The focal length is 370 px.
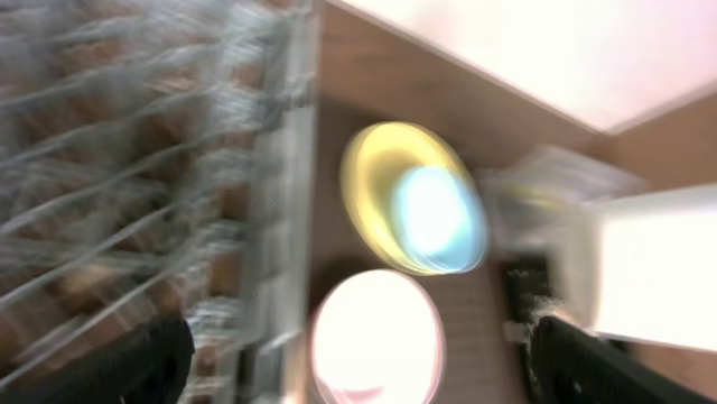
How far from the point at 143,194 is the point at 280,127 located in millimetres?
113

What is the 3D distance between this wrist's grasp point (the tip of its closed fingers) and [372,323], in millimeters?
243

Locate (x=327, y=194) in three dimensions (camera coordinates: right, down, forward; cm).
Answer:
(-3.5, -0.8, 37.8)

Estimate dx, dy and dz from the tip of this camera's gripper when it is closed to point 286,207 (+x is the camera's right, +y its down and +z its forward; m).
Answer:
(-0.047, -0.031, 0.139)

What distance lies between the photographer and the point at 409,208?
432 mm

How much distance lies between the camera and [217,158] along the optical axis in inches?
12.32

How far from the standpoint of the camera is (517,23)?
0.575m

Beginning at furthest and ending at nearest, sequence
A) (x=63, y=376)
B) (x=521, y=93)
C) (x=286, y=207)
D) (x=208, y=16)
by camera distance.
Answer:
(x=521, y=93) → (x=208, y=16) → (x=286, y=207) → (x=63, y=376)

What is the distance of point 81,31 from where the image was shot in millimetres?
283

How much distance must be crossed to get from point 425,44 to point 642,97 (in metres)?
0.564

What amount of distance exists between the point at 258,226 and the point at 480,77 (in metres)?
0.544

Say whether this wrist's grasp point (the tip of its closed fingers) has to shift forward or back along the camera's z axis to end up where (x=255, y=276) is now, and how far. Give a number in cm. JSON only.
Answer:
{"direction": "forward", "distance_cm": 16.4}

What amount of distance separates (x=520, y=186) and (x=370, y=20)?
0.334m

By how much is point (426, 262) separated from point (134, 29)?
336 millimetres

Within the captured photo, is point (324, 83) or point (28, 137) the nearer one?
point (28, 137)

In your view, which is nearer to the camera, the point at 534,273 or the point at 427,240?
the point at 427,240

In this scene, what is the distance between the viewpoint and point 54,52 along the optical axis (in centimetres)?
26.6

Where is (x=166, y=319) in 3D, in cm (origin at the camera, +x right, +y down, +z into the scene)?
(-4.7, 2.8, 8.7)

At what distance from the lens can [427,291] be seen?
0.411 m

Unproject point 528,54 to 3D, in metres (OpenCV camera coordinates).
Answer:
(0.298, -0.265, 0.646)

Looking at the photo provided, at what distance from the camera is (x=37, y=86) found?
0.826 ft

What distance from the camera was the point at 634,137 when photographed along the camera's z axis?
2.900 feet

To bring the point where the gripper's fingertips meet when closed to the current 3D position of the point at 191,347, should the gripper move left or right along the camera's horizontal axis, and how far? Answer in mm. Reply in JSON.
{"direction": "left", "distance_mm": 46}

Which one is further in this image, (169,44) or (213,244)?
(169,44)

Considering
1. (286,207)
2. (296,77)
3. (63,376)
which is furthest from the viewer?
(296,77)

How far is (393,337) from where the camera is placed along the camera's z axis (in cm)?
33.2

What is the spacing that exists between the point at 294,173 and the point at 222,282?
111mm
